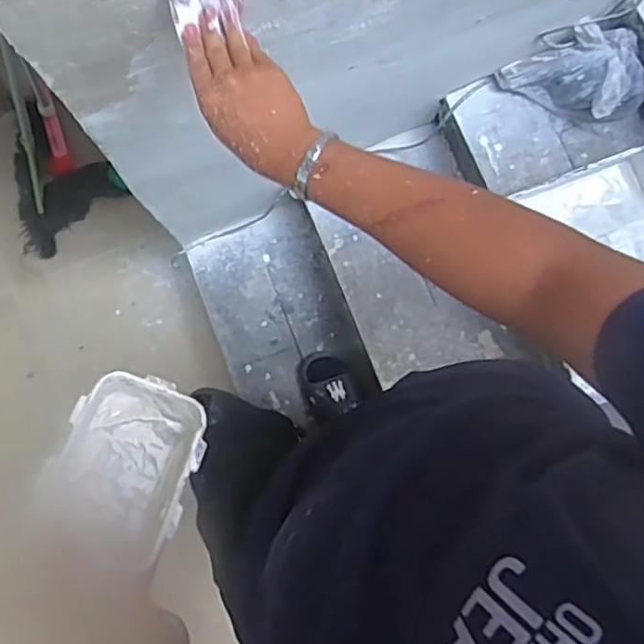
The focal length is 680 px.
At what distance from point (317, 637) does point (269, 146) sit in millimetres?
344

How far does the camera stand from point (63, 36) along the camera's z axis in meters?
0.55

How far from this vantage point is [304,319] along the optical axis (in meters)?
1.44

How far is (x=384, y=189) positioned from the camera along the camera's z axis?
1.630 feet

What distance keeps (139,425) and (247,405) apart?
0.83 metres

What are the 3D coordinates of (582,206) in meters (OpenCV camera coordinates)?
(0.445, -0.209, 1.174)

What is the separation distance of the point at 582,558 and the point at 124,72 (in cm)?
58.3

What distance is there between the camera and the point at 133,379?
56.7 centimetres

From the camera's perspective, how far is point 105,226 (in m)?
1.59

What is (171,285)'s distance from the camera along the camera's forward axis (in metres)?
1.61

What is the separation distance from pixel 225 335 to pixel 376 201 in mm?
987

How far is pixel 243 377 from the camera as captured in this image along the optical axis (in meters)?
1.44

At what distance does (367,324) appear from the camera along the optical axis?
129.3cm

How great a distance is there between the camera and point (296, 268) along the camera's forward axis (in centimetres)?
144.1

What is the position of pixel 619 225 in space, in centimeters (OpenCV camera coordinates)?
(50.1, -17.5, 116.5)

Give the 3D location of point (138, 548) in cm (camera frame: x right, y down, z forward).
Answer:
(-14.1, 16.5, 54.0)
